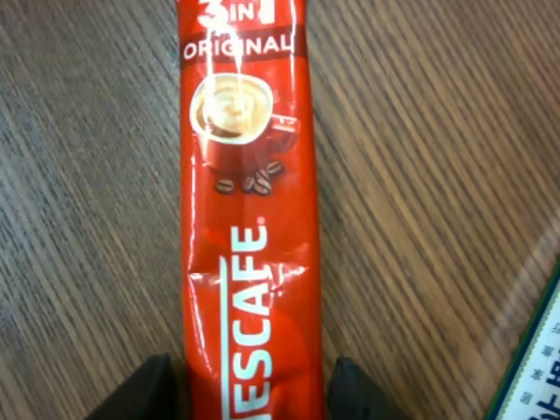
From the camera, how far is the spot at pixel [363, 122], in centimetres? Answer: It's 11.1 centimetres away.
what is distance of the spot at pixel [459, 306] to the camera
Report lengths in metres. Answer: Roughly 0.108 metres from the viewpoint.
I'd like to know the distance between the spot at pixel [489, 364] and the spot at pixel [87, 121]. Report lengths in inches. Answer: 4.4 inches or so.
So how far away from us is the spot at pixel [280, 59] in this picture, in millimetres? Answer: Close to 99 millimetres.
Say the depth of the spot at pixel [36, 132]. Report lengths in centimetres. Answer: Its depth is about 10.2 centimetres.
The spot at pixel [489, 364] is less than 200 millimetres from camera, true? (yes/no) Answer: Yes
